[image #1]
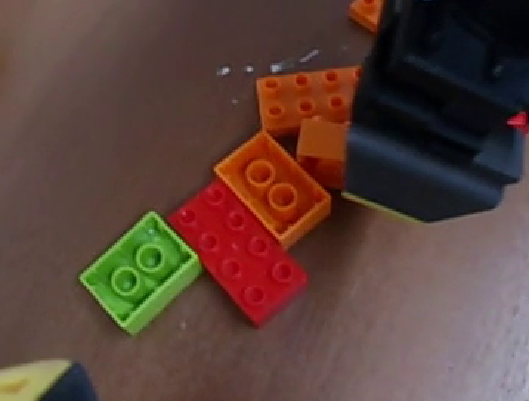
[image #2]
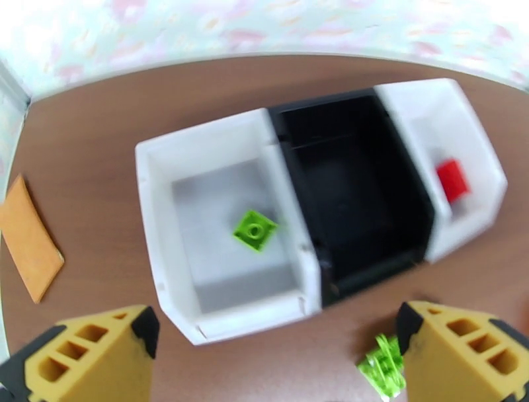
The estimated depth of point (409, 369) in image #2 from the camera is 0.08m.
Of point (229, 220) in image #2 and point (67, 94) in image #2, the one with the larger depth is point (67, 94) in image #2.
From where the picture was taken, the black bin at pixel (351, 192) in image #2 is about 0.29m away.
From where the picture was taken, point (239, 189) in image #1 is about 0.29m away.
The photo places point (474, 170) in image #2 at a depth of 0.26m.
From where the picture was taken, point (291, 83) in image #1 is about 0.32m away.
